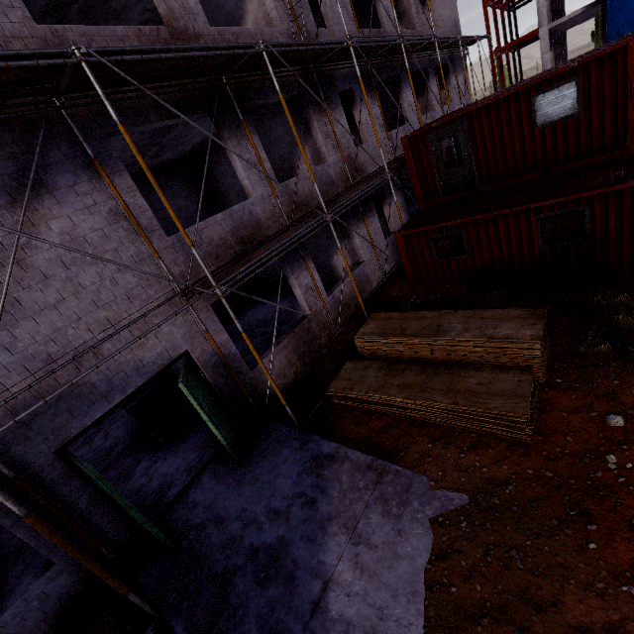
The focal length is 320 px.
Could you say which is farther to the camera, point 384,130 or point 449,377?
point 384,130

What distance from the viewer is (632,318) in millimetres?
7059

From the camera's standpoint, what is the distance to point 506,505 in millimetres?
4984

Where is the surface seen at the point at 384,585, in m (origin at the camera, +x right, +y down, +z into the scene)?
(1.00, 3.97, 4.68)

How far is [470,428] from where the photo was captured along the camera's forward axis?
6121 millimetres

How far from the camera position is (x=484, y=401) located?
5.91 m

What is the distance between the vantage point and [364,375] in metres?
7.97

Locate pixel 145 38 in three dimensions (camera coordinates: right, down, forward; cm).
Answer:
(-373, -604, 687)

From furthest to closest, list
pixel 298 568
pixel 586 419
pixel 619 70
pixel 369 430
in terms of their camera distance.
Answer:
pixel 619 70 > pixel 369 430 > pixel 586 419 > pixel 298 568

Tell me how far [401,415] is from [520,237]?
605cm

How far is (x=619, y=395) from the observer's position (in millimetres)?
5762

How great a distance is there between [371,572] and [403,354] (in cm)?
464

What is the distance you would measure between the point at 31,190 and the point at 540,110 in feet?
40.5

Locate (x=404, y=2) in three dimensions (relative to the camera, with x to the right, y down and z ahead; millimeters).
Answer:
(4779, -17146, 17281)

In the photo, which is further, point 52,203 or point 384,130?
point 384,130

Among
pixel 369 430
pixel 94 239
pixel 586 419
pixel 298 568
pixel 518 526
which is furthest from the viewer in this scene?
pixel 369 430

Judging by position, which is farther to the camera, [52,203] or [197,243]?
[197,243]

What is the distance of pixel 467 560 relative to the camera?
456 cm

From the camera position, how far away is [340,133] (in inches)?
470

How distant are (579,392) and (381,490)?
422cm

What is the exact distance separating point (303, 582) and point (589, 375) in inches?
258

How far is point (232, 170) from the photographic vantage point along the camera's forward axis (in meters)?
14.9

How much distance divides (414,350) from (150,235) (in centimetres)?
665
